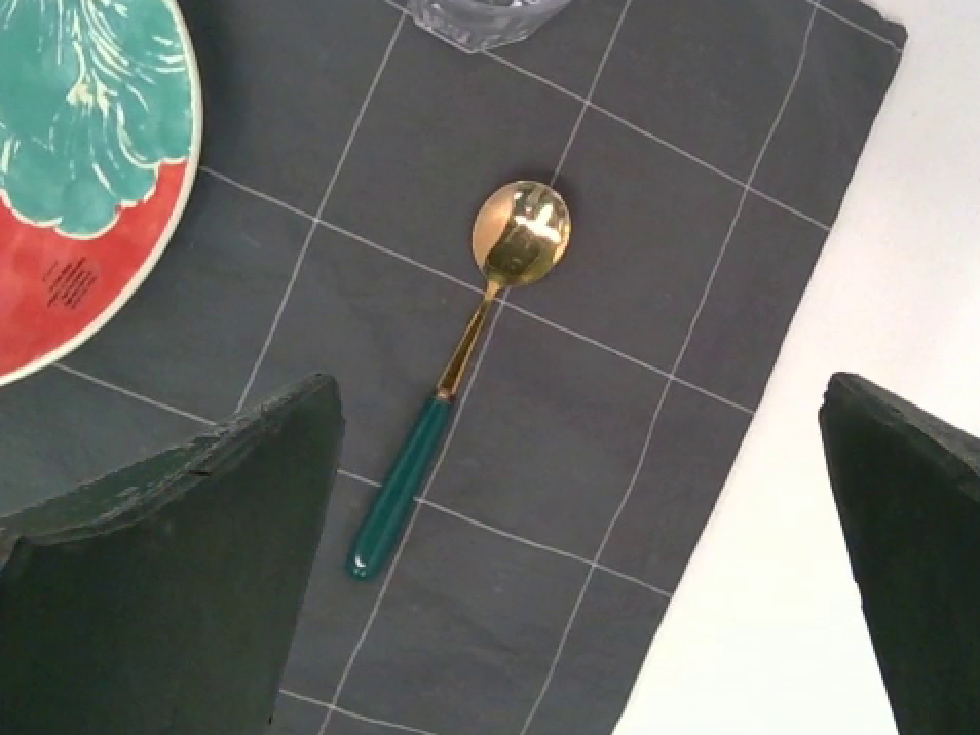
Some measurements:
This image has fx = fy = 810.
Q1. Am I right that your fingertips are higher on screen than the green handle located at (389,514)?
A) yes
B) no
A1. A)

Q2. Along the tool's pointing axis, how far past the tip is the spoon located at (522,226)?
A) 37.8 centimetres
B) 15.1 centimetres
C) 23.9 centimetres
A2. B)

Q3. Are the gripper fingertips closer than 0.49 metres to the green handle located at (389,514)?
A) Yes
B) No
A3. A)

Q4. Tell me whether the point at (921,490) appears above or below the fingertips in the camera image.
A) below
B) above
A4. A)

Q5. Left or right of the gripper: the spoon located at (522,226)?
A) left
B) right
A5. A)

